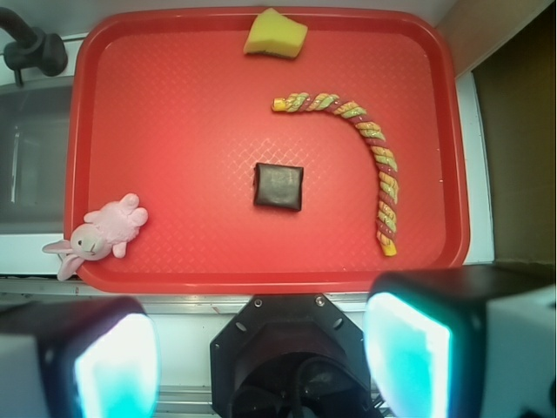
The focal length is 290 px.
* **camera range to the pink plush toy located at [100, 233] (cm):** 26
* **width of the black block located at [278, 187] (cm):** 4
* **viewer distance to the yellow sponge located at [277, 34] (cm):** 29
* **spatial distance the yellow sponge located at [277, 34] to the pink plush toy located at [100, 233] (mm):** 263
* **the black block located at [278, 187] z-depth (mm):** 270
